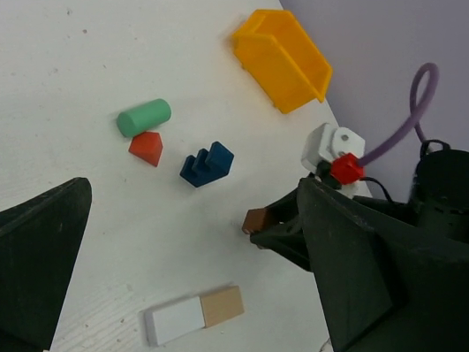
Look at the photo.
**Should a person facing the camera turn left to look at the mint green cylinder @ (144,118)?**
no

**Would the mint green cylinder @ (144,118) be in the half of this photo touching the neighbouring image if the neighbour went on the left?**
yes

